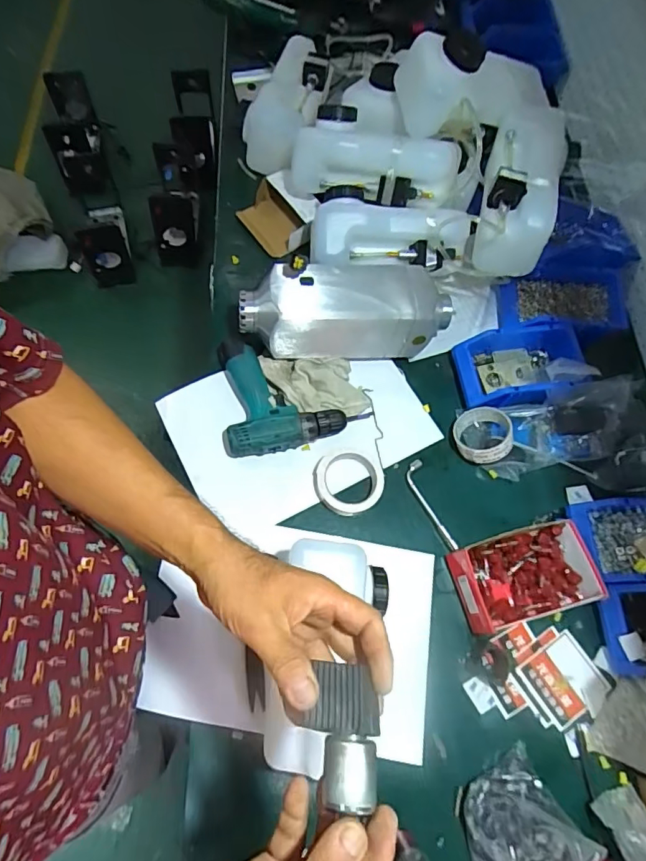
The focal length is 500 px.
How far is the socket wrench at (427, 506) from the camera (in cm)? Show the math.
Edges: (411, 462), (449, 551)
True size across the line of sight ≈ 14.8 cm
Size in the image = √((449 − 411)² + (551 − 462)²) = 97 px
Distance from the camera = focal length × true size ÷ size in the image = 500 × 14.8 ÷ 97 = 76.3 cm
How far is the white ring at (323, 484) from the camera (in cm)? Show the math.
Edges: (313, 483), (384, 483)
True size across the line of sight ≈ 10.8 cm
Size in the image = 384 − 313 = 71 px
Distance from the camera = focal length × true size ÷ size in the image = 500 × 10.8 ÷ 71 = 76.1 cm
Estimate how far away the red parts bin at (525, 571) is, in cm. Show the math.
Edges: (458, 598), (591, 554)
True size across the line of sight ≈ 19.5 cm
Size in the image = √((591 − 458)² + (598 − 554)²) = 140 px
Distance from the camera = focal length × true size ÷ size in the image = 500 × 19.5 ÷ 140 = 69.6 cm
